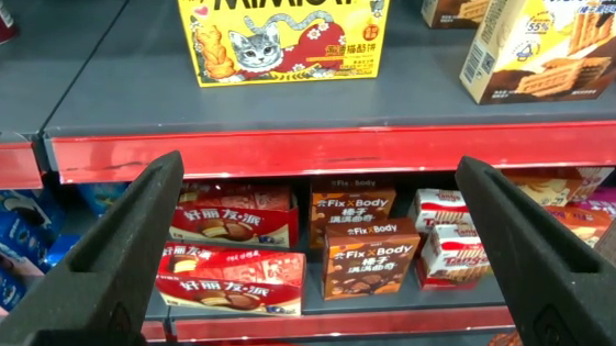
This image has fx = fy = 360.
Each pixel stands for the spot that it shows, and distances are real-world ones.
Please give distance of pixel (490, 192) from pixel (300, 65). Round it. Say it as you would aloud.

Eleven inches

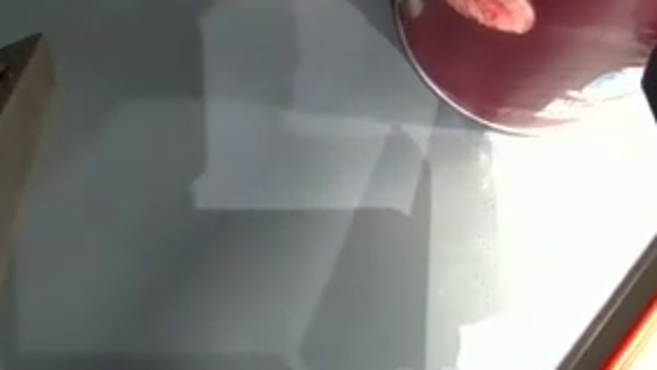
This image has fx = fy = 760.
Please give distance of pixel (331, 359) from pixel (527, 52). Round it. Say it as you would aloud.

Three inches

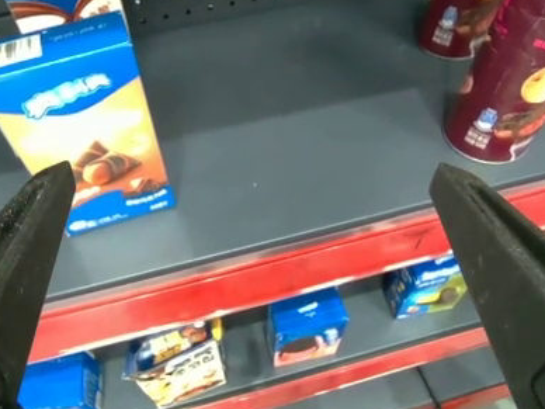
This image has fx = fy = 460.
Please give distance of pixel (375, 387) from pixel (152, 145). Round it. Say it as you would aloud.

Thirty-seven inches

